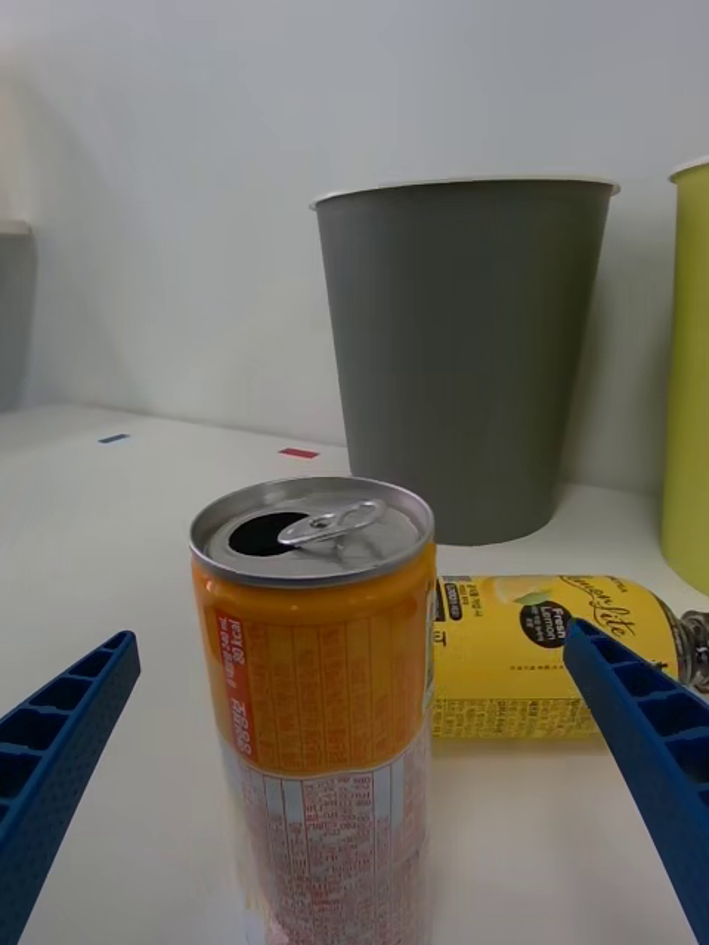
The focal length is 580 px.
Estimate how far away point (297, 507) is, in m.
0.136
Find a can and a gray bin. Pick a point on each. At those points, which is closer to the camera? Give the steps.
Can: pixel (318, 631), depth ≈ 10.4 cm
Gray bin: pixel (458, 343), depth ≈ 35.6 cm
Depths: 10.4 < 35.6
Closer to the camera: can
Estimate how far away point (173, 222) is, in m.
0.685
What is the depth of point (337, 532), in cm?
12.0
